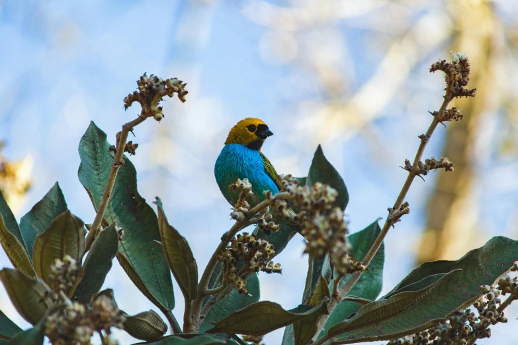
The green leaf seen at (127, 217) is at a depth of 70 centimetres.
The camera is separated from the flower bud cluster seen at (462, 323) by 64 centimetres.
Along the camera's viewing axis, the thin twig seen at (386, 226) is 63 centimetres out.
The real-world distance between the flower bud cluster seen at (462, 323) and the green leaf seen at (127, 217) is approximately 25 centimetres.
